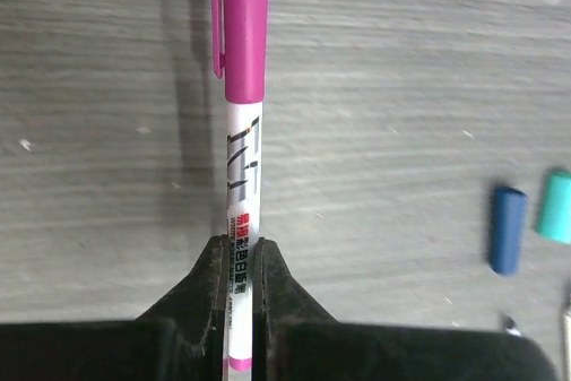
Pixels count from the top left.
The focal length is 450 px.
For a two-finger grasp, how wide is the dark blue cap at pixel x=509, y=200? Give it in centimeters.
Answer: 1.2 cm
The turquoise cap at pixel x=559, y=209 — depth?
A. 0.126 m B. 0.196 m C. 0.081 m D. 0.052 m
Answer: B
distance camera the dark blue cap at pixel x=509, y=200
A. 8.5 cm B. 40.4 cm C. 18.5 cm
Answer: C
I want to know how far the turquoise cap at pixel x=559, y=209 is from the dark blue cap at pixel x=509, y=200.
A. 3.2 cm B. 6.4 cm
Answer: A
